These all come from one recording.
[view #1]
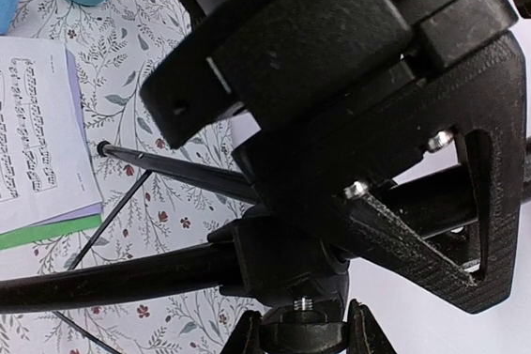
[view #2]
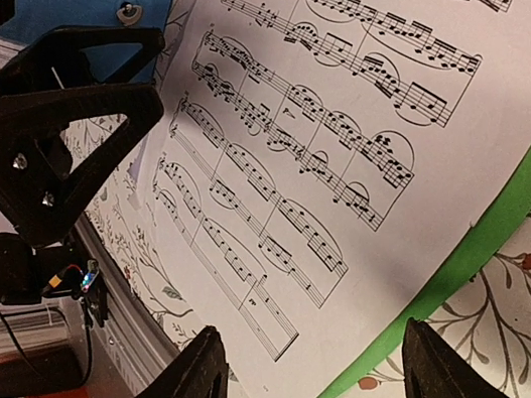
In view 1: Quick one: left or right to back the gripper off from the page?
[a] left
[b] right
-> b
